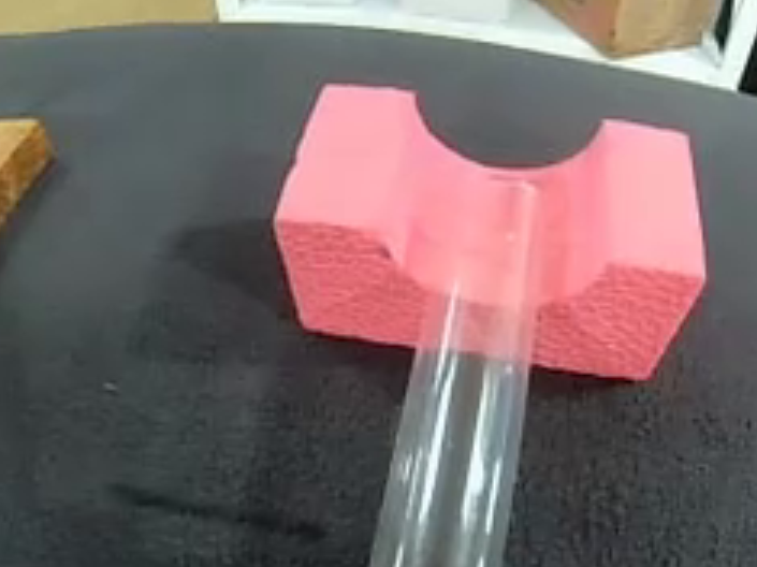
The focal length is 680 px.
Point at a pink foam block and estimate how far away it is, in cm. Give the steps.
Position in the image: (372, 256)
Edges: (279, 202), (707, 263)
Span in the image = sqrt((707 - 279)^2 + (263 - 202)^2) = 432 px
Real span ≈ 8.0 cm
Depth = focal length * real span / span in the image = 680 * 8.0 / 432 = 12.6 cm
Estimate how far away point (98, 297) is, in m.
0.156
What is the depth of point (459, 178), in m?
0.142
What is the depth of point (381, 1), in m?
1.345
